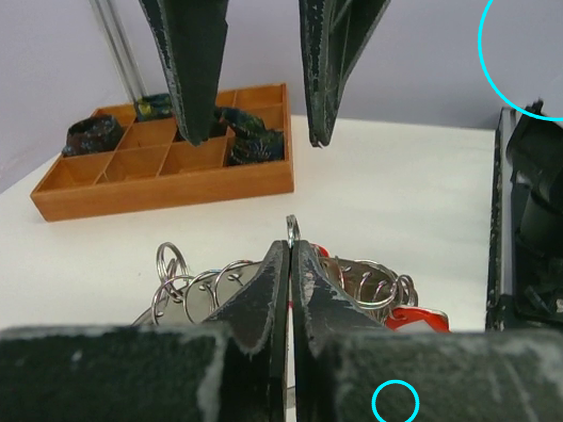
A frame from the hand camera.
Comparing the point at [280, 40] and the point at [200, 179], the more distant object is the point at [280, 40].
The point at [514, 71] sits 24 inches from the camera.
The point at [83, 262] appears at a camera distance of 20 inches.
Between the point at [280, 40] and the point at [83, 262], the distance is 19 inches.
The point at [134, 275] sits 19 inches from the camera.
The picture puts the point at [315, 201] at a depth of 21 inches.
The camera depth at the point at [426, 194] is 20 inches.
